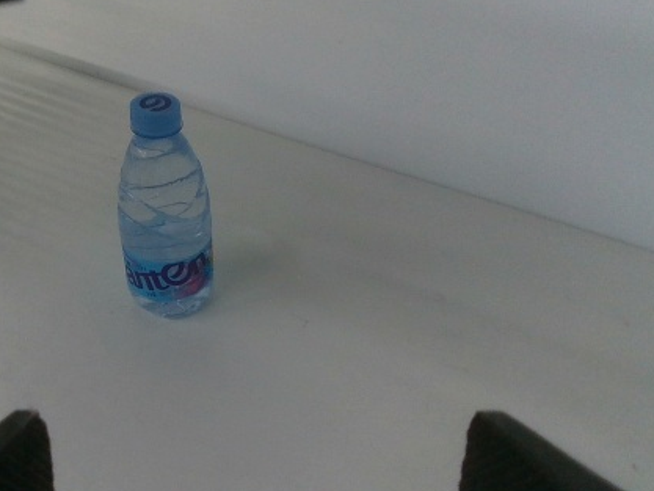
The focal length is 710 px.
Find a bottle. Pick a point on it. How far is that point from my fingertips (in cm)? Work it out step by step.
Where the fingertips would meet: pixel (261, 455), depth: about 11.9 cm
Bottle: pixel (163, 206), depth: about 45.9 cm
Ahead = object depth - fingertip depth = 45.9 - 11.9 = 34.0 cm
Right of the fingertips: about -4.4 cm
Down from the fingertips: about -7.1 cm
Straight-line distance = sqrt(ahead^2 + right^2 + down^2) = sqrt(34.0^2 + (-4.4)^2 + (-7.1)^2) = 35.0 cm
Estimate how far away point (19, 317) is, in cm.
52.8
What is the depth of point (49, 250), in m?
0.582
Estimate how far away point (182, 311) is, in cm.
52.2
